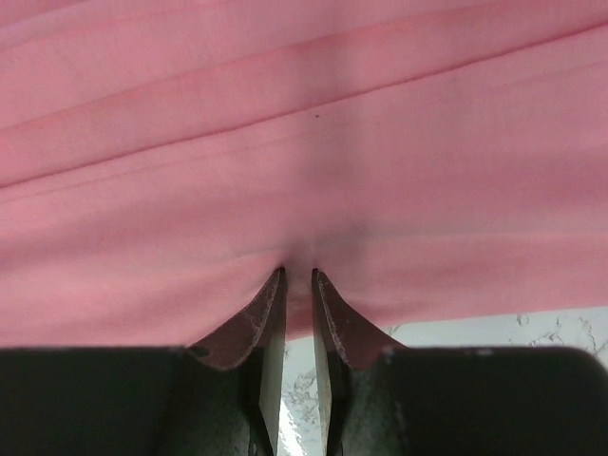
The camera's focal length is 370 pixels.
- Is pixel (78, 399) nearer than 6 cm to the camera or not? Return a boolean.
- True
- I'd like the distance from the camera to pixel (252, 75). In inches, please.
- 5.0 in
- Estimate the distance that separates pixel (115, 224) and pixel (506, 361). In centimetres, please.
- 14.8 cm
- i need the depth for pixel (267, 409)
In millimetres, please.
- 78 mm
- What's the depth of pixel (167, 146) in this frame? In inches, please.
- 5.3 in
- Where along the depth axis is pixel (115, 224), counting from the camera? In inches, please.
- 5.8 in
